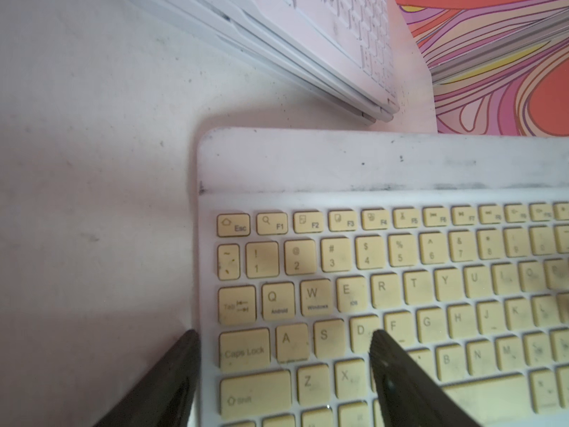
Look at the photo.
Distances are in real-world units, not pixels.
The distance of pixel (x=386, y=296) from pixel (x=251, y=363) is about 6.6 cm.
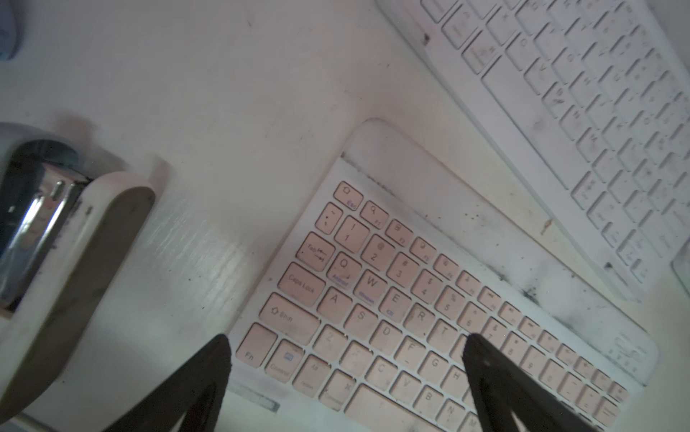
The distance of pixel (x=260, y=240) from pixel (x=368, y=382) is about 9.5 cm.
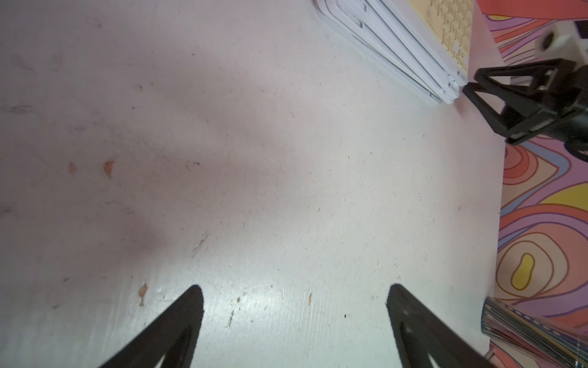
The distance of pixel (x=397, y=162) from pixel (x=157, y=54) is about 24.5 cm.
